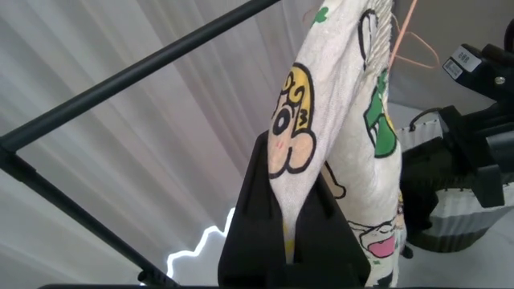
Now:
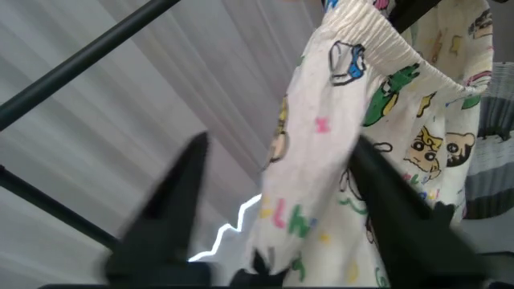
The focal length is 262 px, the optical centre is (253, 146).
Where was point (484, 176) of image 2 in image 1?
[453, 219]
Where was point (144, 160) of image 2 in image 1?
[139, 148]
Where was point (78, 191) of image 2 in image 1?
[69, 171]
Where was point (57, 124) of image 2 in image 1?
[59, 102]
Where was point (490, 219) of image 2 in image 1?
[450, 254]
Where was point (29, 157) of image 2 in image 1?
hidden
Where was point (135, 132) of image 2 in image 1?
[135, 120]
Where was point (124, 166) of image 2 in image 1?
[119, 152]
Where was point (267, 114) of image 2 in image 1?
[265, 119]
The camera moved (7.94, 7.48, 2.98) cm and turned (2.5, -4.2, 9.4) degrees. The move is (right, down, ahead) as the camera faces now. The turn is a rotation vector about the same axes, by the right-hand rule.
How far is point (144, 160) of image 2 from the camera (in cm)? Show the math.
In image 1: (139, 148)
Lens distortion: small
With the camera's turn undone = (139, 148) rotated by (-2.5, 4.2, -9.4) degrees = (164, 176)
Shift in x = 164 - 144 = 20 px
Pixels from centre = 164 - 253 = -89 px
Depth = (focal length * move right - pixels from centre * move ahead) / shift = (262 * 7.94 - (-89) * 2.98) / 20 = (2080.28 - (-265.22)) / 20 = 2345.5 / 20 = 117.3 cm
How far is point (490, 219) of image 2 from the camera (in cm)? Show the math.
In image 1: (450, 254)
Lens distortion: small
With the camera's turn undone = (450, 254) rotated by (-2.5, 4.2, -9.4) degrees = (503, 237)
Shift in y = 237 - 219 = 18 px
Pixels from centre = 237 - 146 = 91 px
Depth = (focal length * move down - pixels from centre * move ahead) / shift = (262 * 7.48 - 91 * 2.98) / 18 = (1959.76 - 271.18) / 18 = 1688.58 / 18 = 93.8 cm
